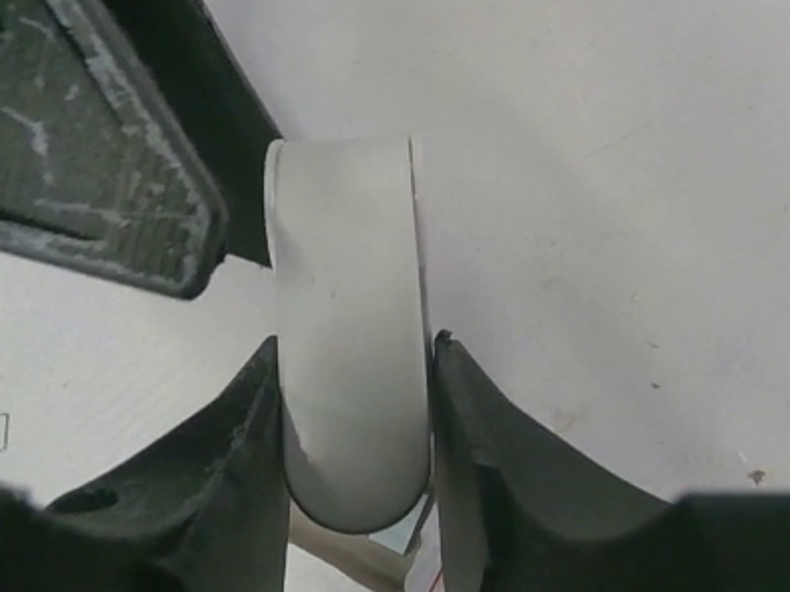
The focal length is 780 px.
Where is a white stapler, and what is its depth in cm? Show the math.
Pixel: (352, 358)
Edge pixels: (279, 376), (428, 365)
Span in the image = √((428 - 279)² + (376 - 365)²) = 149 px
True span ≈ 2.3 cm
Depth = focal length · true span / span in the image = 780 · 2.3 / 149 = 12.0 cm
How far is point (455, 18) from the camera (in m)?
0.270
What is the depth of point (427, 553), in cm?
21.4
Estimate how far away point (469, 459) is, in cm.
8.7
